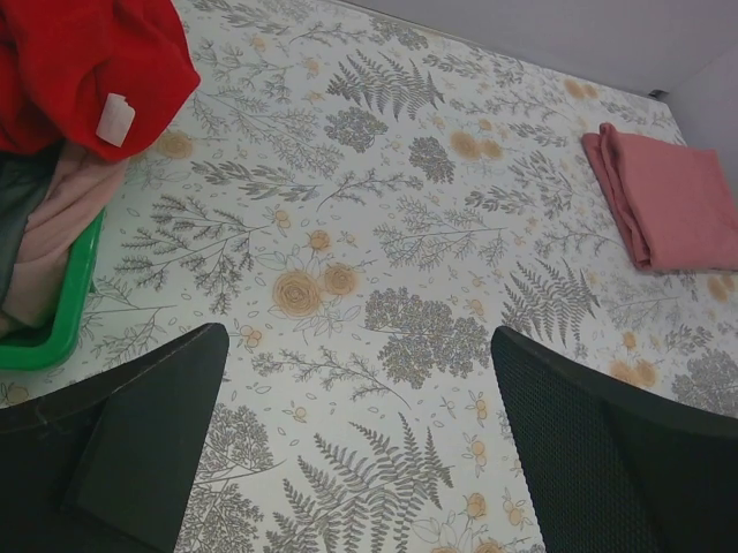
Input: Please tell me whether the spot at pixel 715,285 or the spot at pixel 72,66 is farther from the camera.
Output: The spot at pixel 715,285.
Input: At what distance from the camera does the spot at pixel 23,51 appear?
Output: 21.7 centimeters.
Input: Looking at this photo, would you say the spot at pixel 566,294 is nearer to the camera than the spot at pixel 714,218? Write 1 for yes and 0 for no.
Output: 1
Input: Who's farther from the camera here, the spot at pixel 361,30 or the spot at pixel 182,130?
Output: The spot at pixel 361,30.
